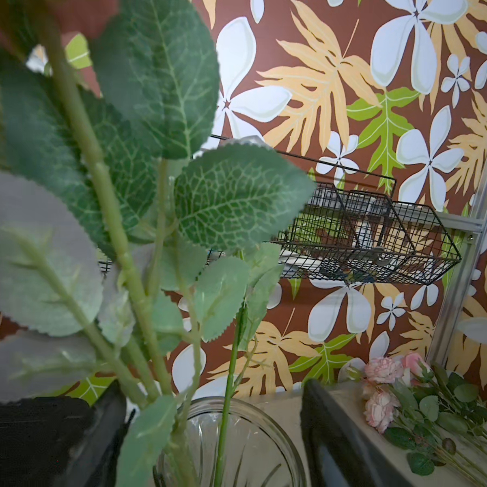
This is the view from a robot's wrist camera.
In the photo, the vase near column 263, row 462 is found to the right of the gripper.
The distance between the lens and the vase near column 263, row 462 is 7 in.
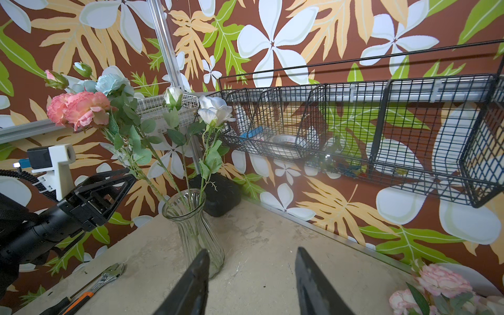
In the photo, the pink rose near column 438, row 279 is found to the right of the gripper.
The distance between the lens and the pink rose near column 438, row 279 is 12 in.
